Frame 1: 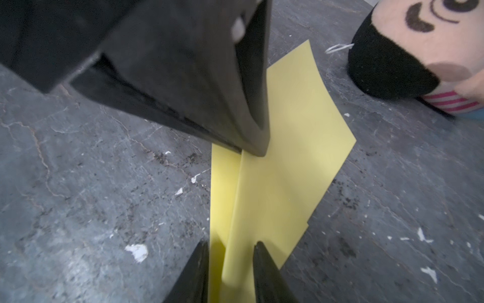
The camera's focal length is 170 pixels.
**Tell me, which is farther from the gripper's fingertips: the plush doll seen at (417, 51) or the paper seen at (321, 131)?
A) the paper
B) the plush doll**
B)

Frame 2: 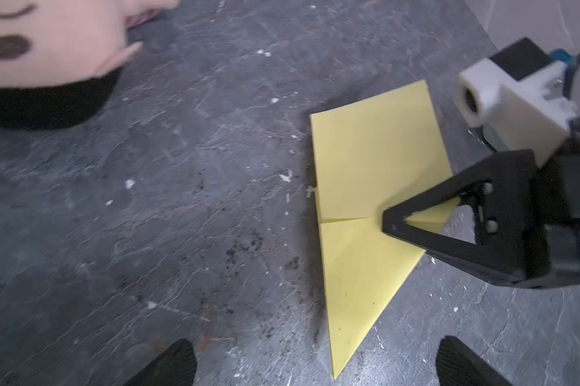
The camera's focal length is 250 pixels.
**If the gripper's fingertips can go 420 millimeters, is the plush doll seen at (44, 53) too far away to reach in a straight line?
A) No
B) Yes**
A)

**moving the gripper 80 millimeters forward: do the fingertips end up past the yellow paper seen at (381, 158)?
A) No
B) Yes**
A)

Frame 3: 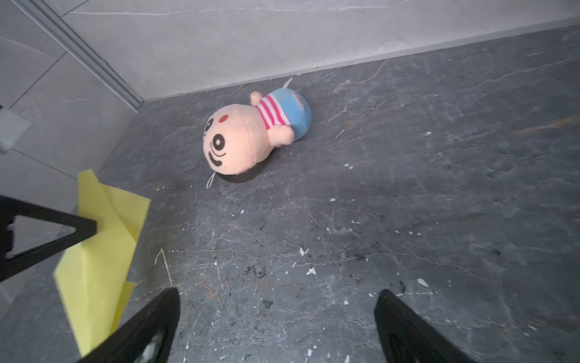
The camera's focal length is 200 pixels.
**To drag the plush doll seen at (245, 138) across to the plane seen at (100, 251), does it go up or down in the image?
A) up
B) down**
B)

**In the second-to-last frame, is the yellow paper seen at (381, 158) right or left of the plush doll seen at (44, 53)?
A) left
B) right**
B)

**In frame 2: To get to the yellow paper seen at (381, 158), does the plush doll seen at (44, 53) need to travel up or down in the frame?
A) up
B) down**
B)

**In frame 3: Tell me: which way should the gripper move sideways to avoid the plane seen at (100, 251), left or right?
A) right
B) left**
A)

